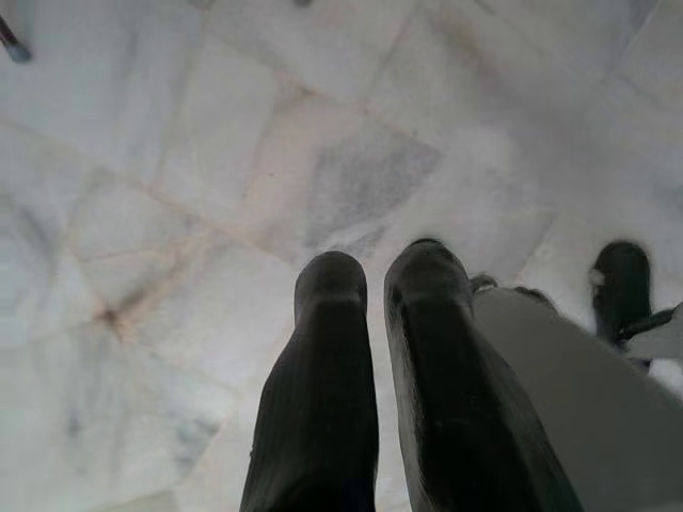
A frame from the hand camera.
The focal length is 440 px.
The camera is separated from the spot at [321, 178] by 0.622 metres.
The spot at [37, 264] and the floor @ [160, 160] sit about 0.269 metres from each other.
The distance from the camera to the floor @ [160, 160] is 0.651 metres.
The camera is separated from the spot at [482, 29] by 0.590 metres.
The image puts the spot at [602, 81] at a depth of 0.575 metres.
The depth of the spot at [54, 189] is 0.679 metres.
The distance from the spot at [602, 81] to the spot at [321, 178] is 0.398 metres.
